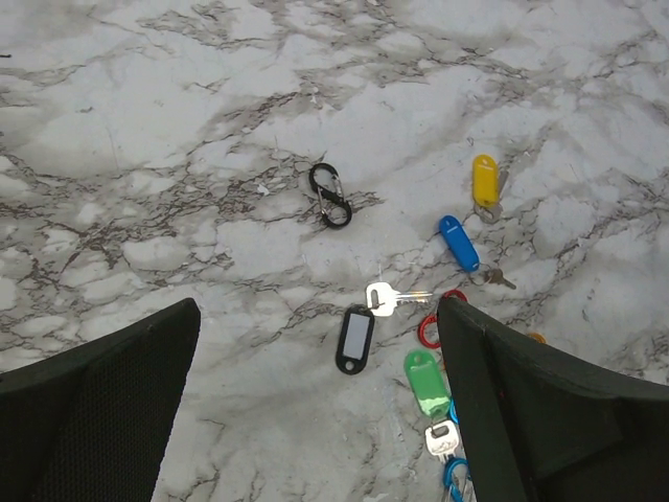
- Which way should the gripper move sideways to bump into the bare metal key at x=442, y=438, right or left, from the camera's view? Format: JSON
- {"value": "right"}
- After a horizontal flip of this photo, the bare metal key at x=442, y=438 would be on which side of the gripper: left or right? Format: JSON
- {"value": "left"}
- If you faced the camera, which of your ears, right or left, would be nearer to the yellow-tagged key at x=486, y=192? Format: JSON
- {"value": "left"}
